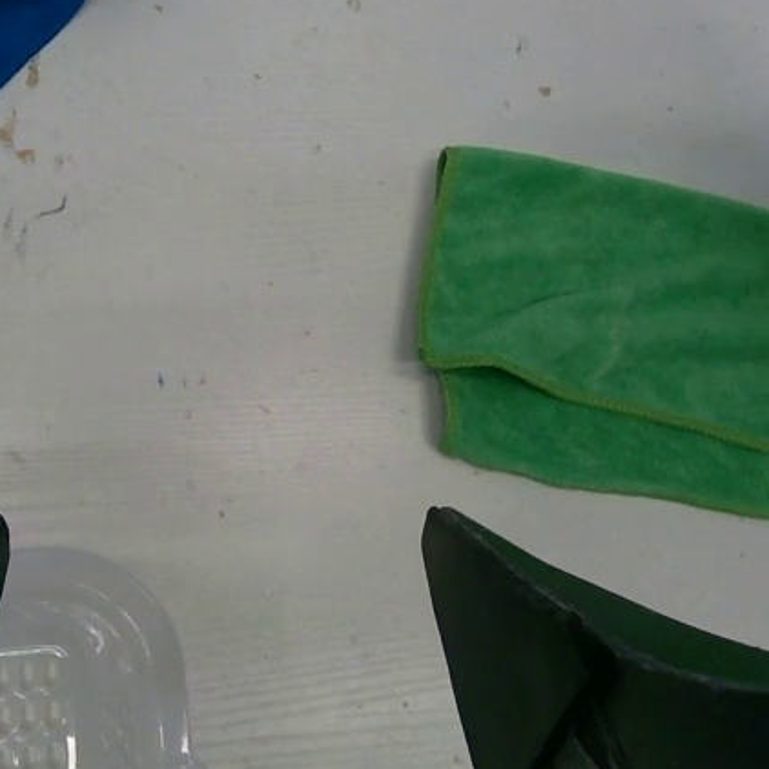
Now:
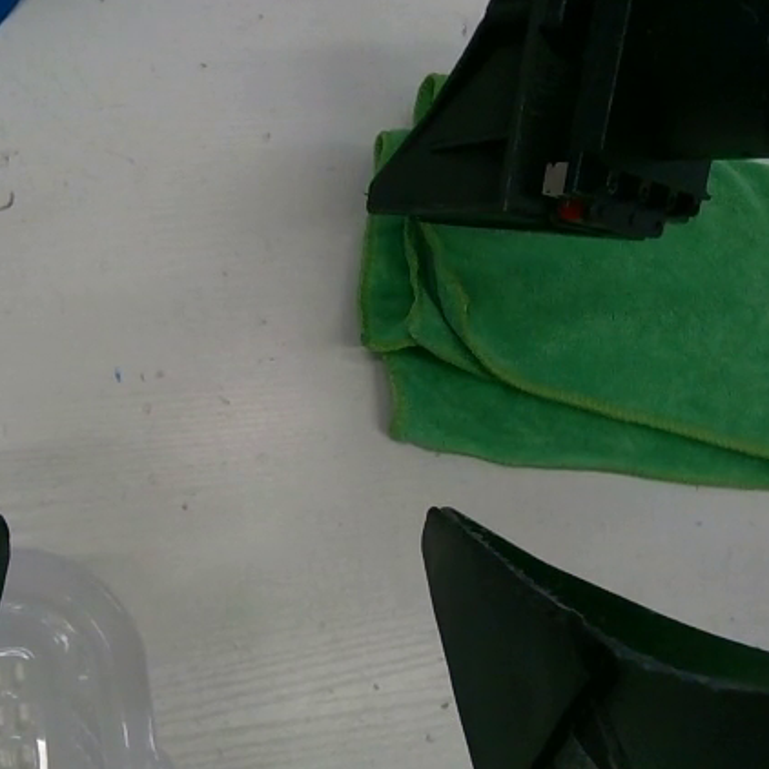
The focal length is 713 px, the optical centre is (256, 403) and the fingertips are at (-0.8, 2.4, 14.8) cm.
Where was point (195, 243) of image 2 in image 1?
[243, 252]
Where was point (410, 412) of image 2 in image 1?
[463, 428]
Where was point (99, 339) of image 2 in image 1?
[143, 344]
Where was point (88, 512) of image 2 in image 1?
[127, 515]
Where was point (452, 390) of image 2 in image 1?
[505, 408]
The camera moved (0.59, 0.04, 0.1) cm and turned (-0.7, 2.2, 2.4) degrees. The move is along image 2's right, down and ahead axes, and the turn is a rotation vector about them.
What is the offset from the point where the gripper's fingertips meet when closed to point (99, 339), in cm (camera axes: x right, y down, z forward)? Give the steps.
Same point in image 1: (143, 344)
Lens distortion: small, but the shift is too small to rely on once the turn is undone
Estimated depth ≈ 30.8 cm
Right of the camera = (x − centre x) × depth / focal length = (99 − 256) × 30.8 / 713 = -6.8 cm
Down from the camera = (y − centre y) × depth / focal length = (339 − 403) × 30.8 / 713 = -2.8 cm
Offset = (right, down, depth) − fingertips = (-6.8, -2.8, 30.8) − (-0.8, 2.4, 14.8) = (-6.0, -5.2, 16.0) cm
If I closed now, would that point be between the fingertips? no
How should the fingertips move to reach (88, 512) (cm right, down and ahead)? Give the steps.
Same point in image 1: (127, 515)
Lens distortion: small
Without the rotation = (127, 515) rotated by (0.7, -2.2, -2.4) degrees = (103, 513)
Parallax in x = 103 − 88 = 15 px
Pixels from centre = 103 − 256 = -153 px
Depth = (focal length × move right − pixels from centre × move ahead) / parallax = (713 × 0.59 − (-153) × 0.1) / 15 = (420.67 − (-15.3)) / 15 = 435.97 / 15 = 29.1 cm
Right of the camera = (x − centre x) × depth / focal length = (88 − 256) × 29.1 / 713 = -6.9 cm
Down from the camera = (y − centre y) × depth / focal length = (512 − 403) × 29.1 / 713 = 4.4 cm
Offset = (right, down, depth) − fingertips = (-6.9, 4.4, 29.1) − (-0.8, 2.4, 14.8) = (-6.1, 2.0, 14.3) cm
If I closed now, would that point be between the fingertips? no
